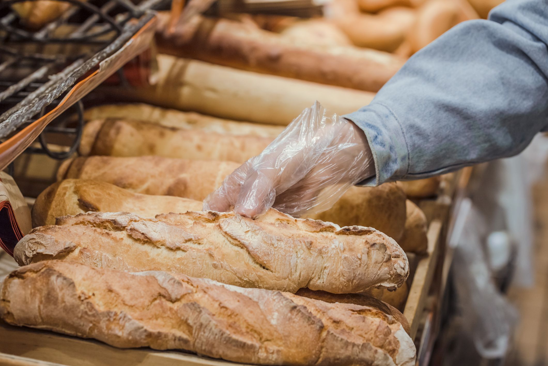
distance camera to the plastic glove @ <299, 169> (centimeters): 70
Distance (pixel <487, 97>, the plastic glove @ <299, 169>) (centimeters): 24
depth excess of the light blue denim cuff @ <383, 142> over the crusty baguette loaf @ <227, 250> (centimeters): 13
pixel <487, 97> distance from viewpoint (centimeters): 76
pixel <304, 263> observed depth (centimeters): 59
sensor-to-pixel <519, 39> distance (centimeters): 75
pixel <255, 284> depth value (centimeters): 60
